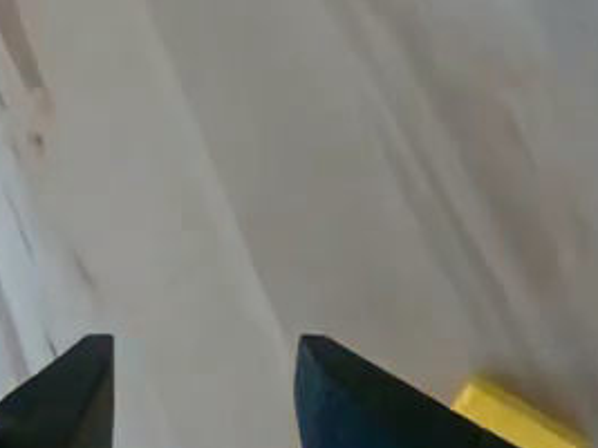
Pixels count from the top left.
In this image, the depth of the yellow block at [522, 424] is roughly 17.9 cm.
From the lens, the spot at [249, 417] is about 21.2 cm away.
Of the spot at [83, 77] and the spot at [531, 384], the more remote from the camera is the spot at [83, 77].
As far as I can tell, the spot at [350, 131] is 20.7 cm from the camera.
Along the camera's viewing axis, the spot at [460, 310] is 19.8 cm out.
